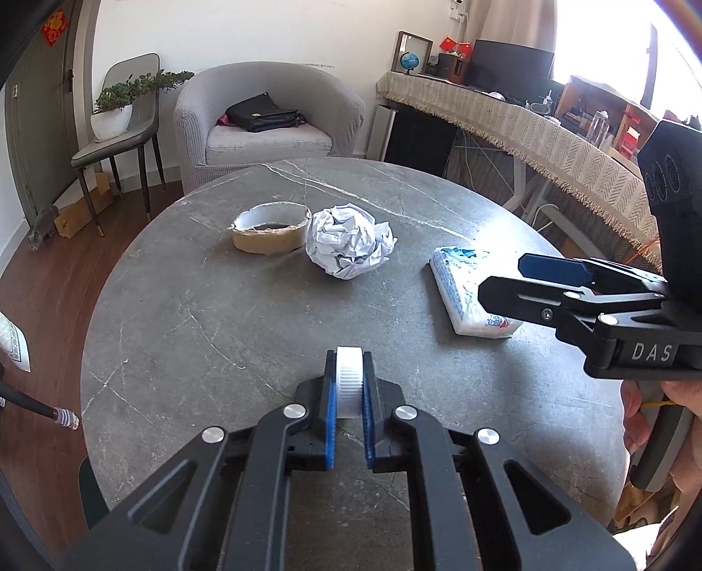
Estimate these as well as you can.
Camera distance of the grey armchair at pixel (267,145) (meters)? Roughly 0.824 m.
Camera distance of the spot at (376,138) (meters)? Roughly 1.414 m.
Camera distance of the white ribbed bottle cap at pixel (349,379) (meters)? Roughly 0.101 m.
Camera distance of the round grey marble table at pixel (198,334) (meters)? Roughly 0.129 m.
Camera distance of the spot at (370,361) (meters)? Roughly 0.109 m.
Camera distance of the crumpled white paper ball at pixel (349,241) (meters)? Roughly 0.153 m.
